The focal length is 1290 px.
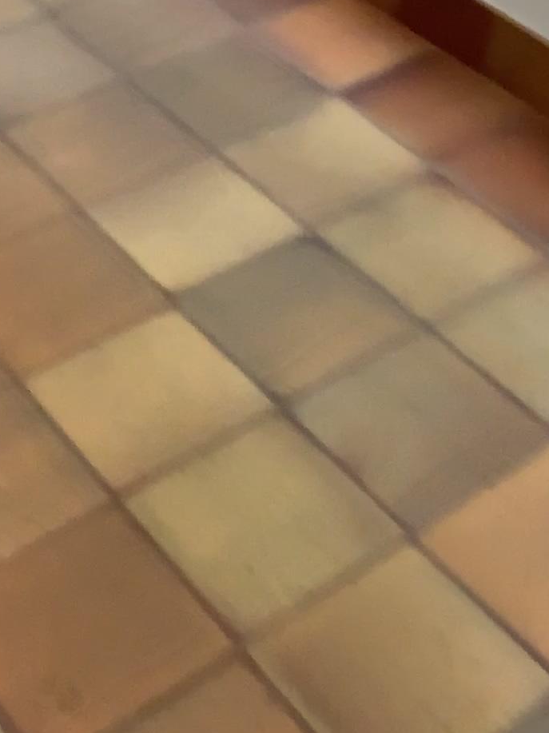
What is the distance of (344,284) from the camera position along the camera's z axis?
1.83 metres

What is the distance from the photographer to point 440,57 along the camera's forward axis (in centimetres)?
223

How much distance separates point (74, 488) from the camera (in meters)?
1.56

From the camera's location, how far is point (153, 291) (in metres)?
1.81

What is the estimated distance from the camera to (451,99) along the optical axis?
215 cm

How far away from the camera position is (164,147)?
2.04 metres

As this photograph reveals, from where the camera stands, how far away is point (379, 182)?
199cm

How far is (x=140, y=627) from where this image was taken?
1.44m

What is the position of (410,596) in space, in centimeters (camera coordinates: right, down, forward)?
(15, 26, 148)

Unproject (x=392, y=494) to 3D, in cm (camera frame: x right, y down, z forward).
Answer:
(14, 15, 158)

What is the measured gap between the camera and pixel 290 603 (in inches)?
57.9
